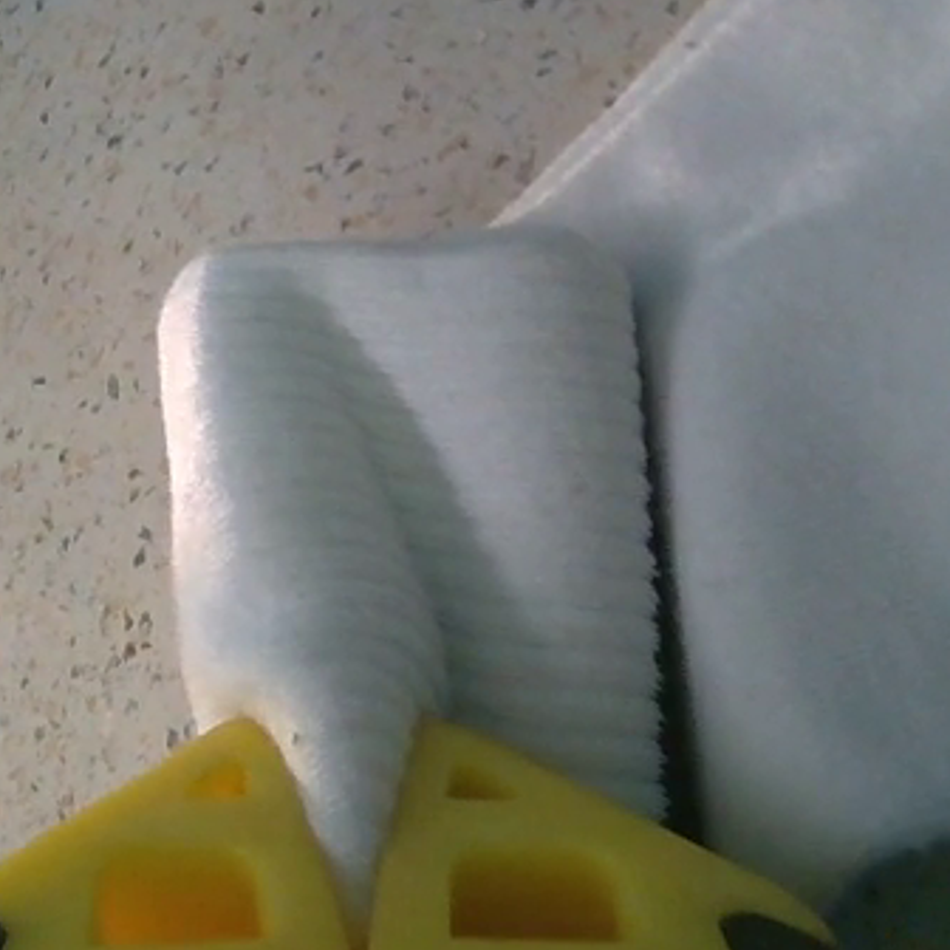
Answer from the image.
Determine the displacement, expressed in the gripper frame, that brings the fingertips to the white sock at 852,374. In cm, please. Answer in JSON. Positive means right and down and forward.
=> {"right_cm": 4.4, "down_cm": -2.9, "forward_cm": 2.2}
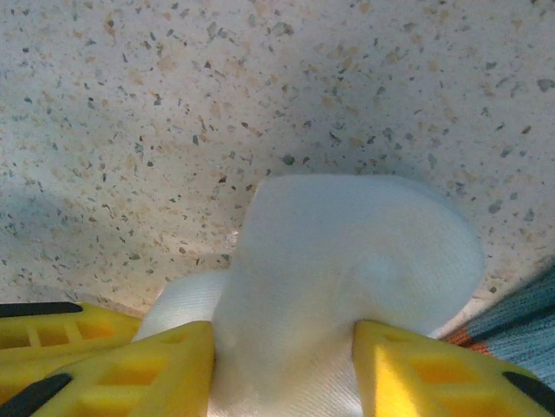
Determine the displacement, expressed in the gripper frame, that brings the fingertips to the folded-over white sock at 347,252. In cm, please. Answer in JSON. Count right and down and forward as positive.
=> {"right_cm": 1.7, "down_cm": -2.3, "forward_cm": 0.8}
